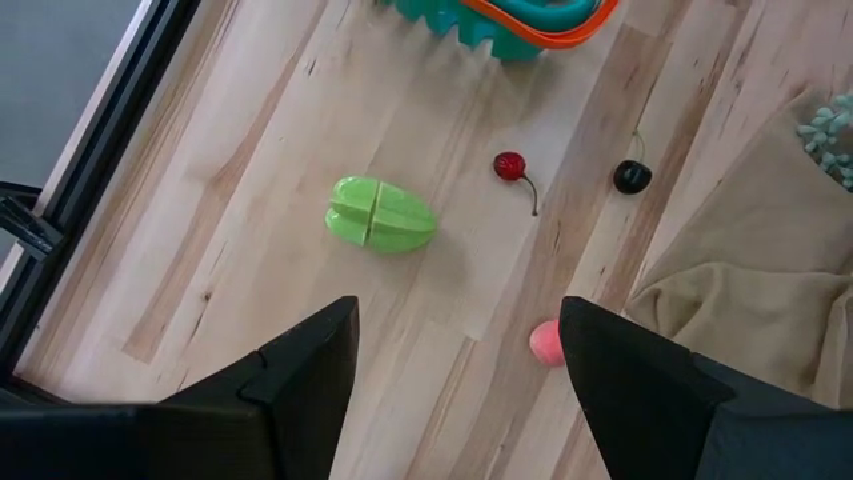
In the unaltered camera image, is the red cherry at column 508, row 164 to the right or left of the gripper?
right
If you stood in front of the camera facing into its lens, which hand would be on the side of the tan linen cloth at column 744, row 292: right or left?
left
